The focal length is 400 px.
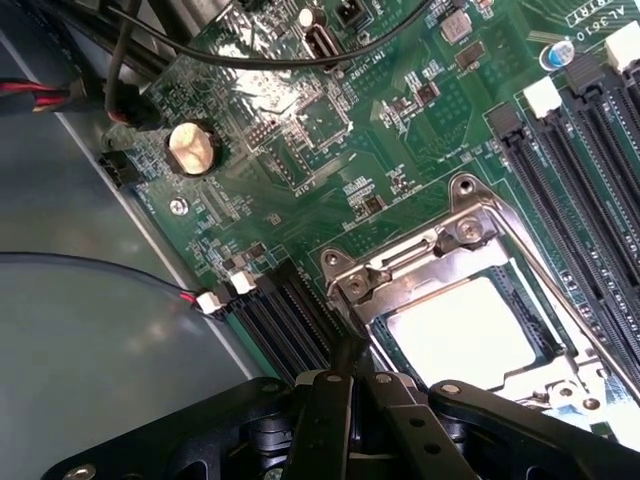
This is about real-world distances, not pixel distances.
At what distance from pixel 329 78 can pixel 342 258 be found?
0.066m

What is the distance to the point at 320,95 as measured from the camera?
138 millimetres

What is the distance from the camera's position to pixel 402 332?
15.1cm

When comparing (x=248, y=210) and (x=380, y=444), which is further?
(x=248, y=210)

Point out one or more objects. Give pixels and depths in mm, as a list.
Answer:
- coin battery [191, 147]: 154 mm
- cpu [460, 330]: 144 mm
- motherboard [330, 130]: 141 mm

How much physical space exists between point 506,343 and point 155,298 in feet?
0.452

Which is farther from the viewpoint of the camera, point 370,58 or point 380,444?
point 370,58

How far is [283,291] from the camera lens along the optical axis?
166 mm

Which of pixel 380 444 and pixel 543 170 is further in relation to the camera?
pixel 543 170

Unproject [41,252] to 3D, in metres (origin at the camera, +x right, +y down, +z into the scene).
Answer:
(-0.095, 0.003, 0.133)

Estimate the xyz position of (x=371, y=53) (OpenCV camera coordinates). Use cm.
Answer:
(1.7, -6.3, 12.8)

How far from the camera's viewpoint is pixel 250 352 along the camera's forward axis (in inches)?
7.36

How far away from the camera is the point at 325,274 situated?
16.0 centimetres

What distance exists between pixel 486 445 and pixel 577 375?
72 millimetres

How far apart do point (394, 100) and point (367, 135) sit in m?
0.015

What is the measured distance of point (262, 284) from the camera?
0.148 metres

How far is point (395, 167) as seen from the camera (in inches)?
5.46

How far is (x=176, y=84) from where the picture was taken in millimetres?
153
